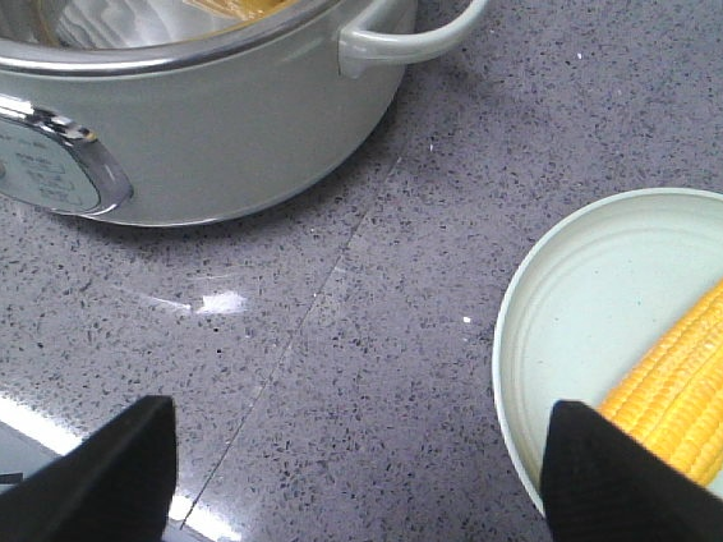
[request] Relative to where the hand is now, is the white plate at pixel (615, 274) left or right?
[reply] right
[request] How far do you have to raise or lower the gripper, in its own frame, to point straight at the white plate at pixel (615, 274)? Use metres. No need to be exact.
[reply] down: 0.04 m
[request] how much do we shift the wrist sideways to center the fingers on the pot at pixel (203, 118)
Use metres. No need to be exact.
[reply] left: 0.06 m
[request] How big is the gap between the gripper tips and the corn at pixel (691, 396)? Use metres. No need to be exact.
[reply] 0.21 m
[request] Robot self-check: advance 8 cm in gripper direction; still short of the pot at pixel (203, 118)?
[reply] yes
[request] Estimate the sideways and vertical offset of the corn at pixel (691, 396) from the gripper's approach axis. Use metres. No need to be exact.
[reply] right: 0.14 m; down: 0.07 m
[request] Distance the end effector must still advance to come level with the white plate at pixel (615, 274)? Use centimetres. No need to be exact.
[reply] 20 cm
